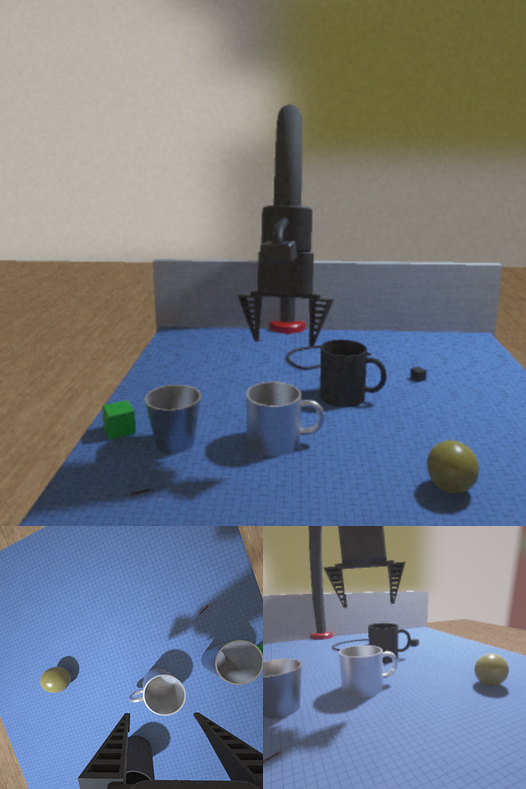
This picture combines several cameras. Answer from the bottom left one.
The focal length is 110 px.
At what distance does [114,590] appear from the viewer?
0.304 metres

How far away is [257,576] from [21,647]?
165.2 cm

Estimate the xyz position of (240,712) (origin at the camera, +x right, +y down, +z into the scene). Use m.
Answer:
(0.279, 0.140, 0.292)

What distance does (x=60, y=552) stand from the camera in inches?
12.28

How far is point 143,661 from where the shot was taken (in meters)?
0.307

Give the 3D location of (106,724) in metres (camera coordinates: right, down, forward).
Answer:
(-0.072, 0.193, 0.327)

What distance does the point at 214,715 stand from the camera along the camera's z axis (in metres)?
0.298

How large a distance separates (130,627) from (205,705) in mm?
285

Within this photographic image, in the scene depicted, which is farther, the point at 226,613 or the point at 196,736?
the point at 196,736

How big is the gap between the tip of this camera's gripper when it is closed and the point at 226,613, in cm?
30.2

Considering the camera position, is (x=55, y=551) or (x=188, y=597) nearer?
(x=188, y=597)

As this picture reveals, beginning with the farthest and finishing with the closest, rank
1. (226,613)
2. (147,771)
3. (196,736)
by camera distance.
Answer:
(196,736) > (226,613) > (147,771)

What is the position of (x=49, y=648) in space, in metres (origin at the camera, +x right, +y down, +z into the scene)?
(-0.237, -0.027, 0.330)

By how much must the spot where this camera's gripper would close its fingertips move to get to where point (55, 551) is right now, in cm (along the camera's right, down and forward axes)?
(-24.5, -36.2, 17.1)

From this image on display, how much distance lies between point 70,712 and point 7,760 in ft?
5.999

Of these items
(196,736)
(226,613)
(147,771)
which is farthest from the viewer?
(196,736)

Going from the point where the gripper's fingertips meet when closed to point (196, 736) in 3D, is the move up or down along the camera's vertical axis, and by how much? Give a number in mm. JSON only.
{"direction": "down", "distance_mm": 141}

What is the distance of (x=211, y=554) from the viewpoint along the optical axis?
0.278 metres

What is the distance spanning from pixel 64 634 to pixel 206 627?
0.382m

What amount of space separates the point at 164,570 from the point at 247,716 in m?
0.428

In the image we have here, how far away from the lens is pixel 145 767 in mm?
237

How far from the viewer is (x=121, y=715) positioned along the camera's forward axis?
32.1 cm

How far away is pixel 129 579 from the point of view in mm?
299

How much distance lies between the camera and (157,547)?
0.289 m

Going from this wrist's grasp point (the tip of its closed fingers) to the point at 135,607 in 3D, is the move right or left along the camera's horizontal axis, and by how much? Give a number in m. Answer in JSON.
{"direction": "left", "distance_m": 0.027}

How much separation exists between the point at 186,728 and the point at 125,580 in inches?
16.76
